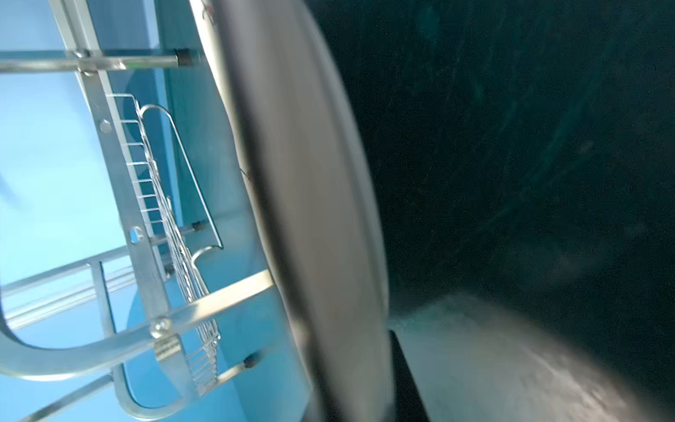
**how far away is the spot at [126, 212] from the spot at [488, 317]
Answer in cm. A rough figure will do.**
23 centimetres or so.

**Estimate depth: the spot at [371, 15]. Answer in cm. A rough figure will do.**
Approximately 9 centimetres.

**Is the spot at [54, 259] or the spot at [629, 340] the nearer one?**
The spot at [629, 340], it seems.

**Tell me the distance between the spot at [400, 61] and the spot at [629, 340]. Answer in cm. A rough figure will do.**
They're about 9 centimetres apart.

**how far is it the spot at [54, 259] to the spot at [371, 15]
Answer in cm. A rough figure will do.**
About 90 centimetres, straight-line.

